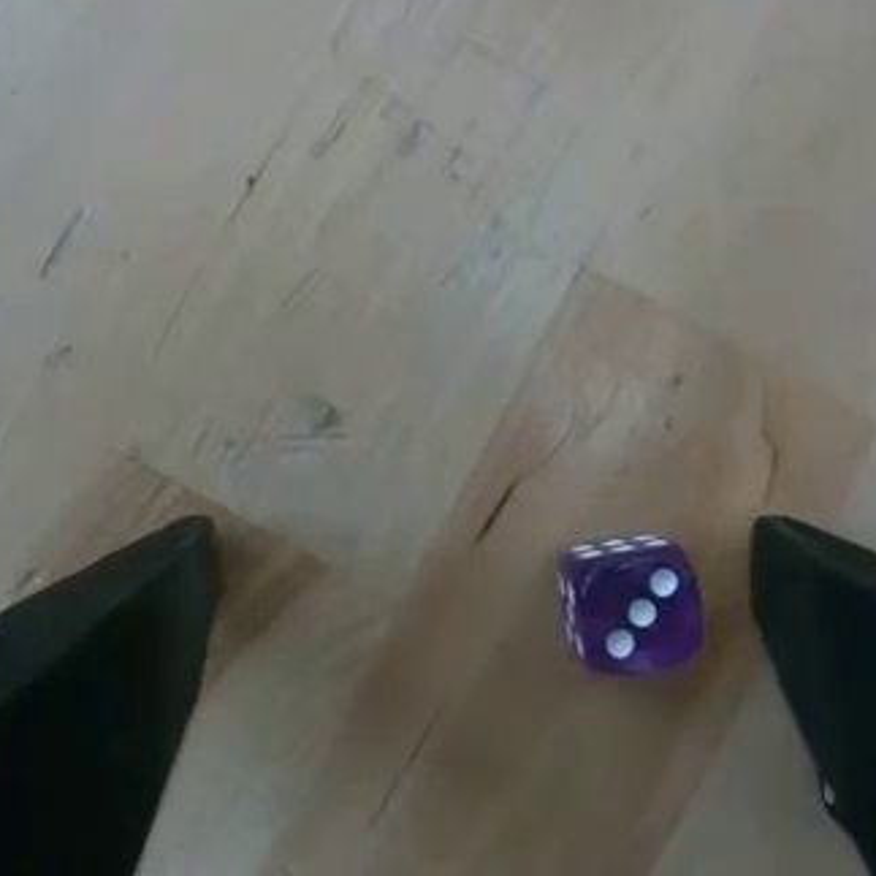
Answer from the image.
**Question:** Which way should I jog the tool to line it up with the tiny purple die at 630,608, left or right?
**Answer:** Right.

